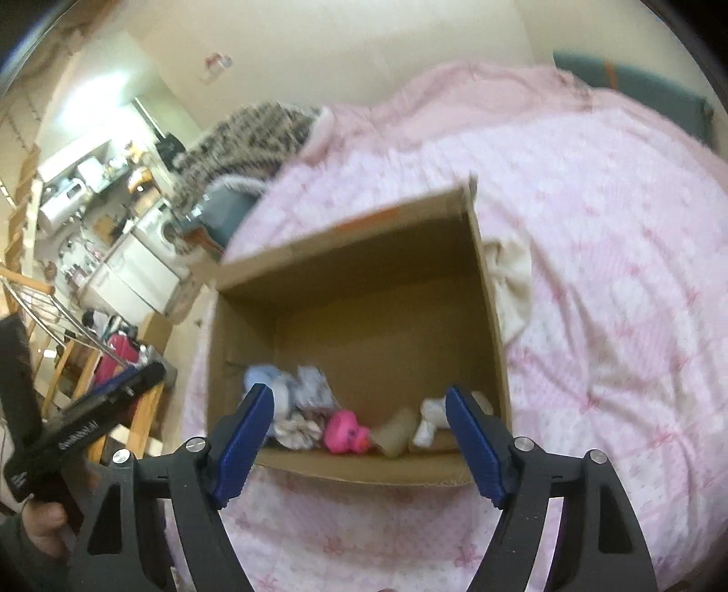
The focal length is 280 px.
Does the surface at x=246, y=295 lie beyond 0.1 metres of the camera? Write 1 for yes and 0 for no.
1
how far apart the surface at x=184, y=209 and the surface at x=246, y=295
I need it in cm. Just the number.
78.4
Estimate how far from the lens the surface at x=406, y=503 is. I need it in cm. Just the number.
20.9
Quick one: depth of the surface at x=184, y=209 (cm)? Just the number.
80.2
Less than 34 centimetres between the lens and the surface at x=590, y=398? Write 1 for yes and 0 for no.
1
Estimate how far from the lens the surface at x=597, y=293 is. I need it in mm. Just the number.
230
